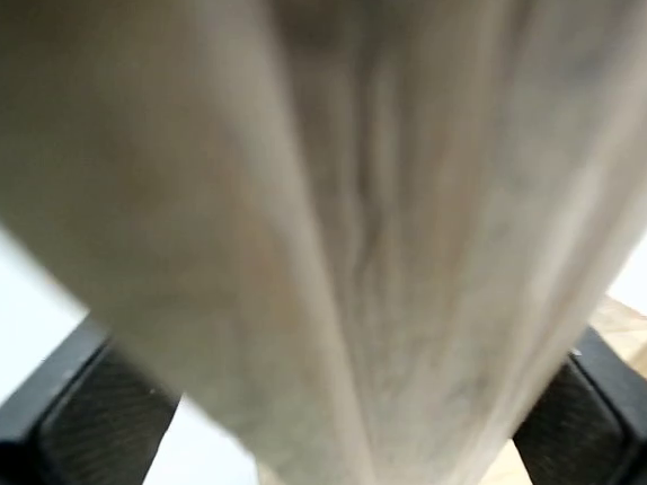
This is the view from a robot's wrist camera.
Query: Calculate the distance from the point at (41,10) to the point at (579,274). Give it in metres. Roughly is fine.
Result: 0.08 m.
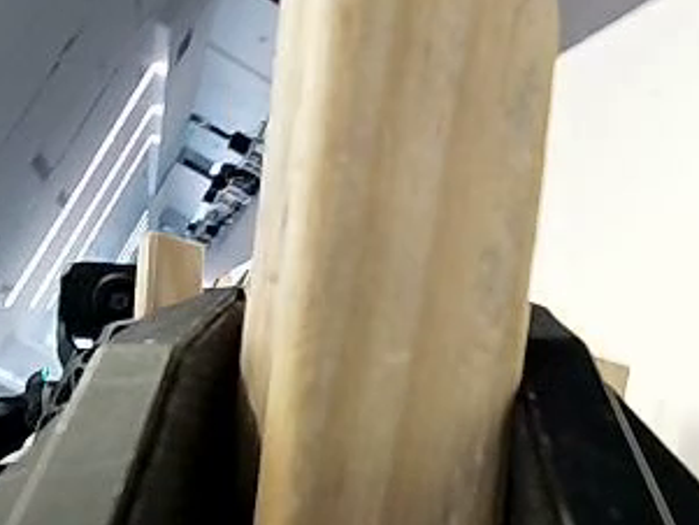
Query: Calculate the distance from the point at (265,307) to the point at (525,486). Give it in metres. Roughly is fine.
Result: 0.03 m.
